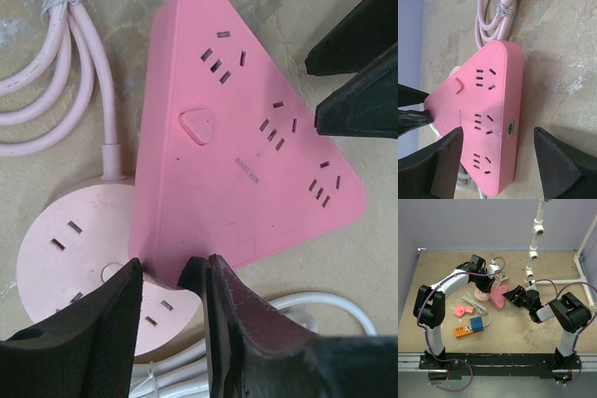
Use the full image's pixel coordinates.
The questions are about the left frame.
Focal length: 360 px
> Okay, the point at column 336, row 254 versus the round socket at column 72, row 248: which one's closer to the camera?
round socket at column 72, row 248
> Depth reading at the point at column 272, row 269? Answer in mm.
234
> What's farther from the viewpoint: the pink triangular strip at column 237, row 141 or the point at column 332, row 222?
point at column 332, row 222
